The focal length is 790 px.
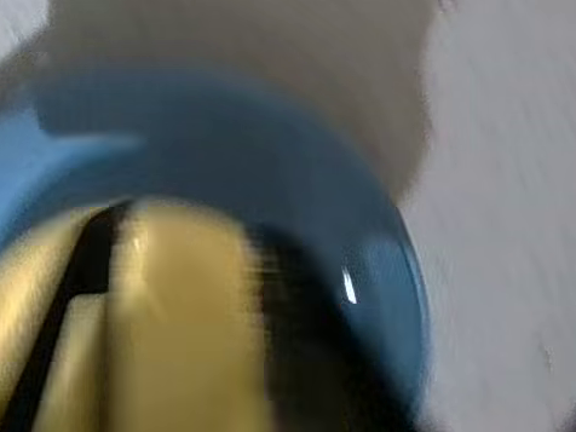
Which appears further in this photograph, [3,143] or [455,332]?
[455,332]

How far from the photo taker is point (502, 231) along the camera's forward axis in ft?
1.058

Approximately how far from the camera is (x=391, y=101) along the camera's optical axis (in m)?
0.299

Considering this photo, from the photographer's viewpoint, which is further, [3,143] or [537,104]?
[537,104]

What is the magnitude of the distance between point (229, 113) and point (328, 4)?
5.1 centimetres

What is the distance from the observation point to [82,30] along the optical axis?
0.838 feet

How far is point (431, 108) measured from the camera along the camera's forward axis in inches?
12.02

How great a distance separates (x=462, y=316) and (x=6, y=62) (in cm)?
19.4

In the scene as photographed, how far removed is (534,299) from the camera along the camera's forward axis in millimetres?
331

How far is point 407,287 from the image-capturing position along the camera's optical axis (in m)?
0.295

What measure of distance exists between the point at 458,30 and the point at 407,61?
2.2 centimetres

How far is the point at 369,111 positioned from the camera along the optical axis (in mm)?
296

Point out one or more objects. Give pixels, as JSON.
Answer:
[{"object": "yellow bowl", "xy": [182, 401]}]

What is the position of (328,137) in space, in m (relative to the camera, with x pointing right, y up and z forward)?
(0.013, 0.027, 0.286)

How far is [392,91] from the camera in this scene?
299 millimetres

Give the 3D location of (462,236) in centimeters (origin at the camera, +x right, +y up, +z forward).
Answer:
(6.3, -0.8, 31.7)

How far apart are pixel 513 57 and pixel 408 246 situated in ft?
0.266
